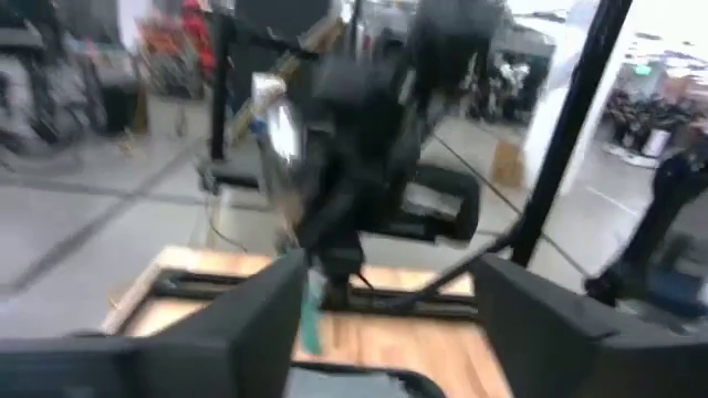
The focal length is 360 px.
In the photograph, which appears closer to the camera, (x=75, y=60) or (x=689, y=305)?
(x=689, y=305)

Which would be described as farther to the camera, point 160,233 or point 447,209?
point 160,233

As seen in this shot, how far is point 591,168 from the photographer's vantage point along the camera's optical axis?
17.336 feet

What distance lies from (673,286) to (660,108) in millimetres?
3541

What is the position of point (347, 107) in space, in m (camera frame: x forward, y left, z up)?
(0.244, 0.006, 0.065)

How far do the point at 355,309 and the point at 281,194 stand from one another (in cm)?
54.7

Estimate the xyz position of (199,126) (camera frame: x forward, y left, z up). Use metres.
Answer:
(4.506, 1.986, 0.965)

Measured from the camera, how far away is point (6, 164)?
2.93 metres

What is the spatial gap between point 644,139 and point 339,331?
18.004 feet

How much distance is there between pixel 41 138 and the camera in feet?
10.58

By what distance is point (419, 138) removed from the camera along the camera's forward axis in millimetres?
247

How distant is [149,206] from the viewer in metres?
2.71

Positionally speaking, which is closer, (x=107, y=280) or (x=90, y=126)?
(x=107, y=280)

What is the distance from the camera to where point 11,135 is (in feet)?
10.38

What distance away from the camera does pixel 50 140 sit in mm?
3245

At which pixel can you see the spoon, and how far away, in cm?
(274,122), 27.9 cm

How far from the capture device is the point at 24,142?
3211 mm

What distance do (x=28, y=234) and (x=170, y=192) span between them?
3.133 feet
